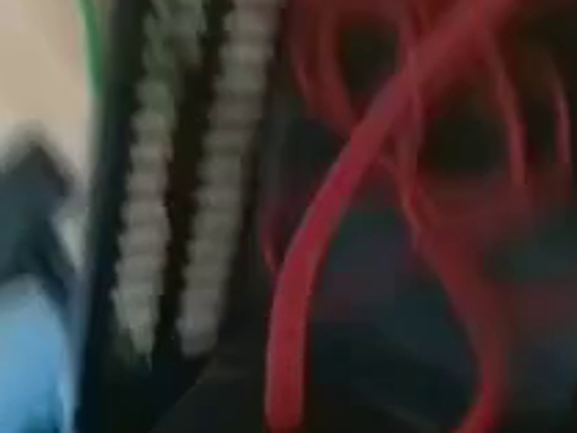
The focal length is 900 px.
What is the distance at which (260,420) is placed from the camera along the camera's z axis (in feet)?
0.274

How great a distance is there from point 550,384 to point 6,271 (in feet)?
0.539

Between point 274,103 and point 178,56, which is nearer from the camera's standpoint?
point 178,56

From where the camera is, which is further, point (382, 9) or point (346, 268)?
point (346, 268)

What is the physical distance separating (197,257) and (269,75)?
4.7cm

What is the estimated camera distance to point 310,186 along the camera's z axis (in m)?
0.219

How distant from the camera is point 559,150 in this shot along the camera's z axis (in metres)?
0.189

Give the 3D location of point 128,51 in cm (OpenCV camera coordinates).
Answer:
(-3.3, -3.3, 17.9)

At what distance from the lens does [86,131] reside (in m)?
0.255

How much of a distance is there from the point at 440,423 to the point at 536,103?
0.253ft

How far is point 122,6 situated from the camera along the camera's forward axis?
0.573 ft

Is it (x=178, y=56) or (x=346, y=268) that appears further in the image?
(x=346, y=268)

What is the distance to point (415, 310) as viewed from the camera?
21.2 centimetres

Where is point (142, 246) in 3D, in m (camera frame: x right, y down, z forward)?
(-0.034, 0.007, 0.203)

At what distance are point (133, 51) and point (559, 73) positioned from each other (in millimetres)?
84

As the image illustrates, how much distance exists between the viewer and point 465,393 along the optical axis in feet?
0.688

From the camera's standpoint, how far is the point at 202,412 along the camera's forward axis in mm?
84

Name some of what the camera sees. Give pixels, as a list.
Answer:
- red band [354,175]
